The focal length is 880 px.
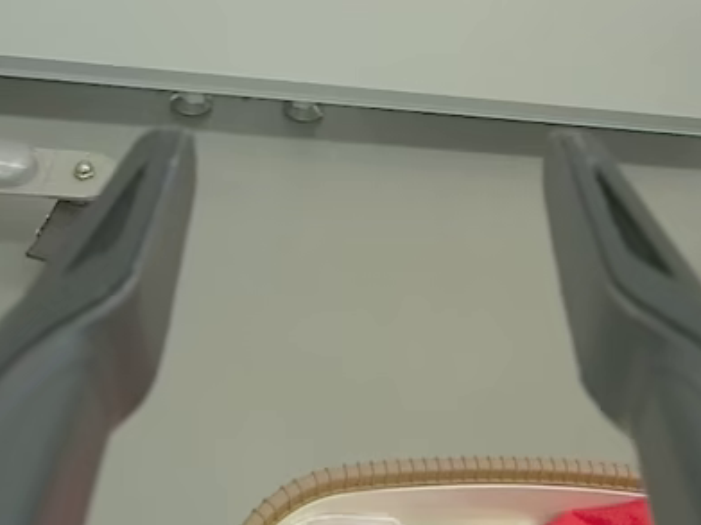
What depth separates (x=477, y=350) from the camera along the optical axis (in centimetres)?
67.8

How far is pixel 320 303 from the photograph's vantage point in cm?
68.2

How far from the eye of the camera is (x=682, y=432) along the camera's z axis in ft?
0.24

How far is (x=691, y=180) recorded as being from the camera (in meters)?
0.86

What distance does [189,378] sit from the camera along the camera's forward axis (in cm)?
61.8

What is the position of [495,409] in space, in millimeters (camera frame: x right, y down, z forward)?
(105, 102, 648)

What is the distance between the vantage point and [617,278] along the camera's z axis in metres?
0.08

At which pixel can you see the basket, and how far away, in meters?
(345, 490), 0.430 meters

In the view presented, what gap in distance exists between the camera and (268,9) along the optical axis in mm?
669

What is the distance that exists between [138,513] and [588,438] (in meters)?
0.31

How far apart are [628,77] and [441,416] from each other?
0.35 meters

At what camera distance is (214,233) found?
70.7cm

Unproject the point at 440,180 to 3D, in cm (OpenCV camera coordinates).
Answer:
(8.5, -7.7, 79.9)

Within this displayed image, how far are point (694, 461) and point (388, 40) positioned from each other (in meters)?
0.66
